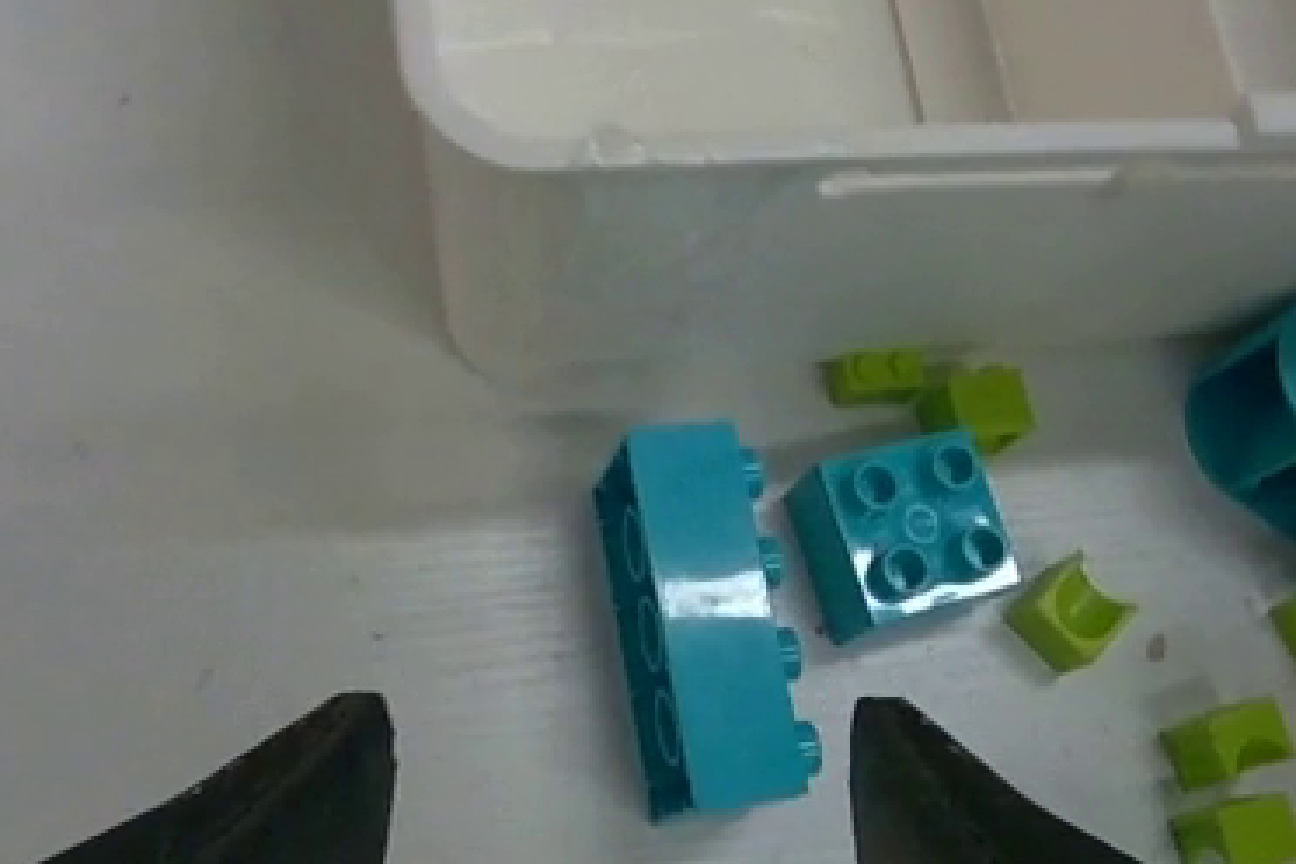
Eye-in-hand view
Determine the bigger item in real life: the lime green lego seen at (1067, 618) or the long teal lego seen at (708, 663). the long teal lego
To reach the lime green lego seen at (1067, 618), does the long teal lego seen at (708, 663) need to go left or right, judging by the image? right
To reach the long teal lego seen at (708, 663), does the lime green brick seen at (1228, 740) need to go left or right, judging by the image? left
